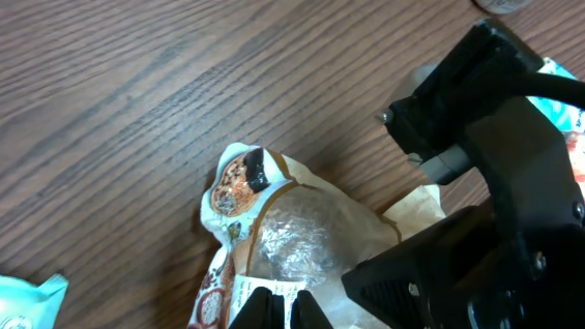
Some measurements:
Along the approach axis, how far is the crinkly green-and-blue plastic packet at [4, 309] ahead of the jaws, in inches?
2.1 inches in the pointing direction.
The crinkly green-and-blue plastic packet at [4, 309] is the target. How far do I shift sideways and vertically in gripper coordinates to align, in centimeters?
The in-plane displacement from the gripper axis to the crinkly green-and-blue plastic packet at [4, 309] amounts to 14.1 centimeters left and 5.9 centimeters down.
